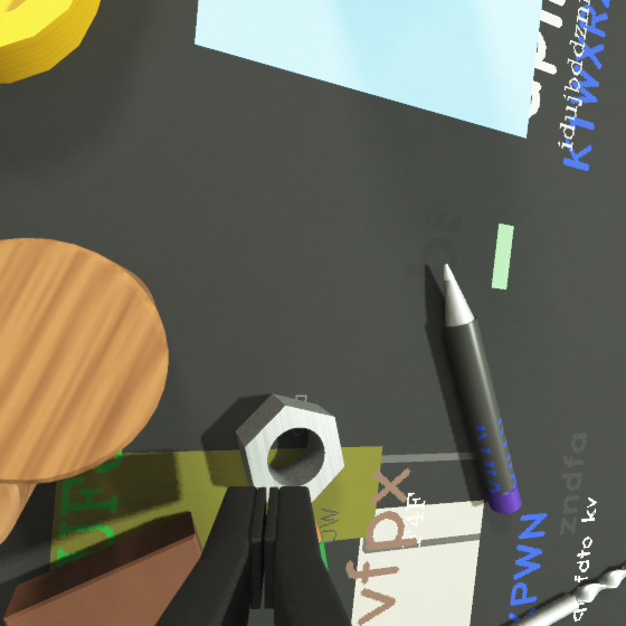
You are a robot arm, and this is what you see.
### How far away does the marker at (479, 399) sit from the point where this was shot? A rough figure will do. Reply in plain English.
From the lens, the marker at (479, 399) is about 18 cm away.

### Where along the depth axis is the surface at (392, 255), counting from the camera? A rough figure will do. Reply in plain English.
The surface at (392, 255) has a depth from the camera of 18 cm.

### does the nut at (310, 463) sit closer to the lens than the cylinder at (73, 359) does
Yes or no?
No

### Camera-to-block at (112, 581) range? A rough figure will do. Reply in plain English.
From where the picture was taken, the block at (112, 581) is about 13 cm away.

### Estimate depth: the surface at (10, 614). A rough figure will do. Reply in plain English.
Relative to the camera, the surface at (10, 614) sits at a depth of 13 cm.

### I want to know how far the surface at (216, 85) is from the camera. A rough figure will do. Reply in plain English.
The picture puts the surface at (216, 85) at a depth of 15 cm.

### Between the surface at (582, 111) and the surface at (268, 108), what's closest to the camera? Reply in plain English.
The nearer to the camera, of the surface at (582, 111) and the surface at (268, 108), is the surface at (268, 108).

